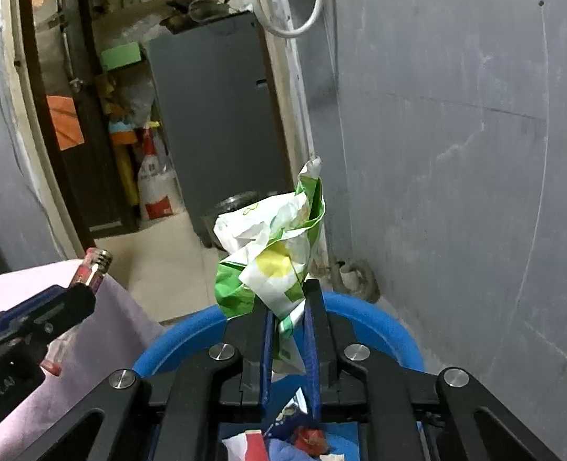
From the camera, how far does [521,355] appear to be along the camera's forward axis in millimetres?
388

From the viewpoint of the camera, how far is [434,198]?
54.1cm

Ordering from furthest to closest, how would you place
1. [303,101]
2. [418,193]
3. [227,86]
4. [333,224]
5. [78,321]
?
[227,86]
[333,224]
[303,101]
[418,193]
[78,321]

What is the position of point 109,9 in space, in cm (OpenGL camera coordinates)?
(-106.3, 131.3, -139.8)

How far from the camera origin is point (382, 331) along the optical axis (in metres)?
0.283

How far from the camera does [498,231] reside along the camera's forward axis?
404 millimetres

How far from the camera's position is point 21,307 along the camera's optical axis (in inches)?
4.93

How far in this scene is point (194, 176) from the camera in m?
1.151

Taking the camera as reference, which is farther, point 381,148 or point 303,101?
point 303,101

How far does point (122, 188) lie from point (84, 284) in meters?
1.572

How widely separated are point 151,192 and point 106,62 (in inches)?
32.13

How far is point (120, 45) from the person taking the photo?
1.445 meters

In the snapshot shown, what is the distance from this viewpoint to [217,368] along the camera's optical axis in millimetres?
72

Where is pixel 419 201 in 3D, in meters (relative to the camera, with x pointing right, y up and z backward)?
(0.266, 0.054, -0.591)

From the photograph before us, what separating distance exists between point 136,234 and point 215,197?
0.629 m

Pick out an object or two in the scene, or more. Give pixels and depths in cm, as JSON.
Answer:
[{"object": "bin", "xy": [383, 328], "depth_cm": 28.6}]

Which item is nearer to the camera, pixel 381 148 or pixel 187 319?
pixel 187 319

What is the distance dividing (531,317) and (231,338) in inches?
18.89
